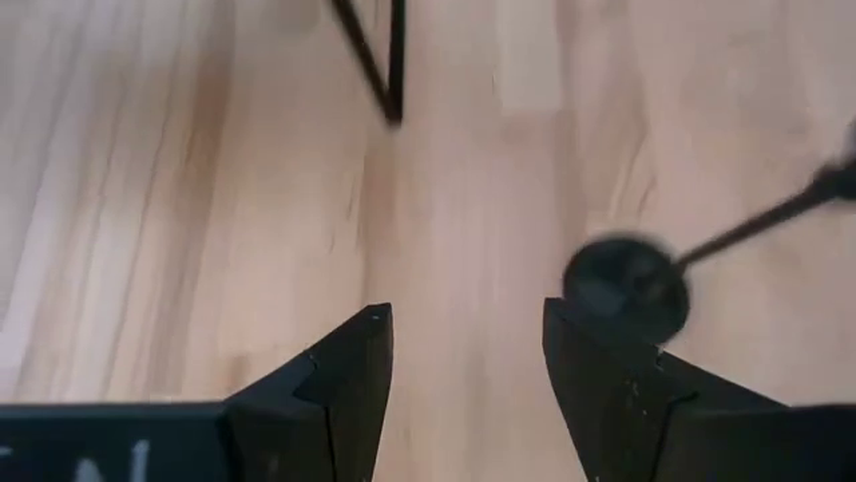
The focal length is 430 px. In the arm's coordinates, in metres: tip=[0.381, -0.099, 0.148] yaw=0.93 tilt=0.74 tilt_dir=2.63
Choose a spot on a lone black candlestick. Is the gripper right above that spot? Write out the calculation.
Lone black candlestick: at (626, 287)
Spot straight below the gripper: (482, 377)
Gap right in the picture ≈ 0.084 m
Gap up in the picture ≈ 0.046 m
Picture right, in the arm's axes = (cos(yaw), sin(yaw)) = (cos(0.93), sin(0.93)) = (0.598, 0.802)
Picture up, in the arm's axes = (-sin(yaw), cos(yaw)) = (-0.802, 0.598)
Move = gap right × picture right + gap up × picture up = 0.084 × (0.598, 0.802) + 0.046 × (-0.802, 0.598) = (0.013, 0.095) m
Target = tip + move = (0.381, -0.099) + (0.013, 0.095) = (0.394, -0.004) m
Length of the move = √(0.013² + 0.095²) = 0.096 m
Lined up (within 0.02 m)? 0.096 ≥ 0.02, so no
